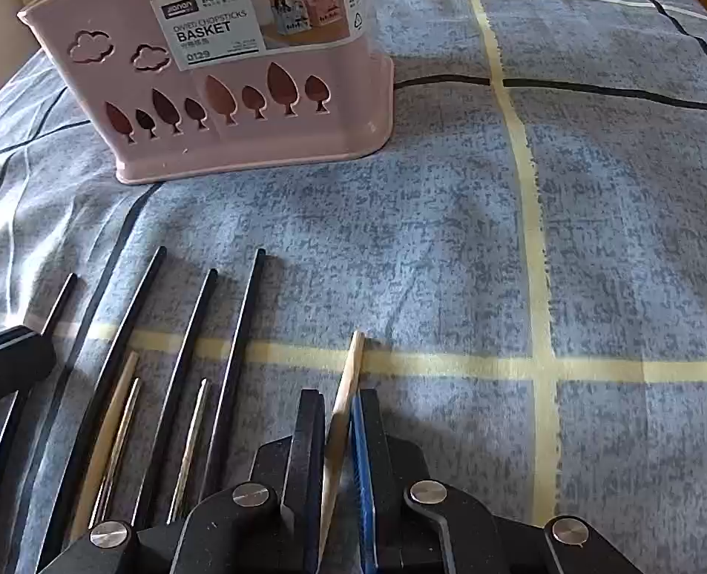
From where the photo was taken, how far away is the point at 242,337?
0.147 m

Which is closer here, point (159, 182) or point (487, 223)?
point (487, 223)

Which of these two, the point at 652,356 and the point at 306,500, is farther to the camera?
the point at 652,356

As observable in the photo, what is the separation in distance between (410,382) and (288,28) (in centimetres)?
13.0

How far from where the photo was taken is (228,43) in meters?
0.153

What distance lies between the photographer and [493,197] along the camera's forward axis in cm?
16.1

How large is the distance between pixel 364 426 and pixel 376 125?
0.447ft

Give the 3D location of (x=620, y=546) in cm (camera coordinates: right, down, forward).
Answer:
(7.1, 6.8, 9.1)

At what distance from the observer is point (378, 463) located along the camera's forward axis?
87mm

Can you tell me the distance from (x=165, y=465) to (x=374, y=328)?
7.9 cm

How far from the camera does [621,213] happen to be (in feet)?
0.479

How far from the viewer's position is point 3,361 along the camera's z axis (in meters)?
0.130

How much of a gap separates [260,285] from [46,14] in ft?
0.490

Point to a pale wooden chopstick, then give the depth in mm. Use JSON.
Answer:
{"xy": [347, 377], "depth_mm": 131}

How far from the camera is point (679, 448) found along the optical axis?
10.1cm

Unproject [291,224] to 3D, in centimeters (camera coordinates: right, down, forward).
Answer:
(-2.3, -2.4, 17.2)

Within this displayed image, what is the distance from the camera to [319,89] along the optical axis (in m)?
0.173

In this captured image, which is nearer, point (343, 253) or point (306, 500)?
point (306, 500)
